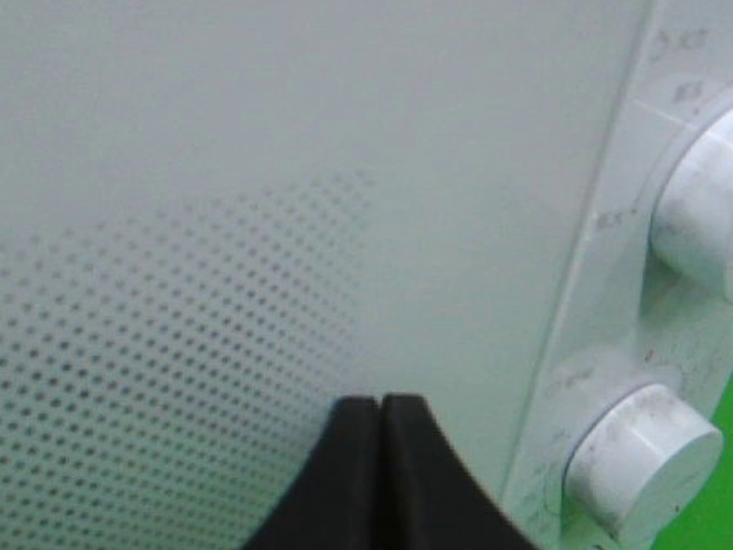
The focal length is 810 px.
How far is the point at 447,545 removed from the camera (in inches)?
3.10

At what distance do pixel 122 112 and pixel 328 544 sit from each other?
48mm

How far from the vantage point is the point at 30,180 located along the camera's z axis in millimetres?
83

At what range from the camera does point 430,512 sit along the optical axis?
85 millimetres

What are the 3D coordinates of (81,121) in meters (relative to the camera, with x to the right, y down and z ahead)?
(-0.029, -0.016, 0.083)

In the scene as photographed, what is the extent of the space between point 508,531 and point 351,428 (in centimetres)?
2.8

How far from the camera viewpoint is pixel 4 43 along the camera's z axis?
7.6cm

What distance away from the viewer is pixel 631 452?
187mm

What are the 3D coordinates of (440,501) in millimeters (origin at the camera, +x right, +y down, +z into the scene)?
(8, 24, 87)

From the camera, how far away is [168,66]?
8.5 cm

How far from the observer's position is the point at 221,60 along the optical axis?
89mm

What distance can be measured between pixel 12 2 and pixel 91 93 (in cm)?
1.1

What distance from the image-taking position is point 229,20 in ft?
0.286

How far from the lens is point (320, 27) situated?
0.094 m

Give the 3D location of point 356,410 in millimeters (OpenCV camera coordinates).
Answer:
(-1, 18, 110)
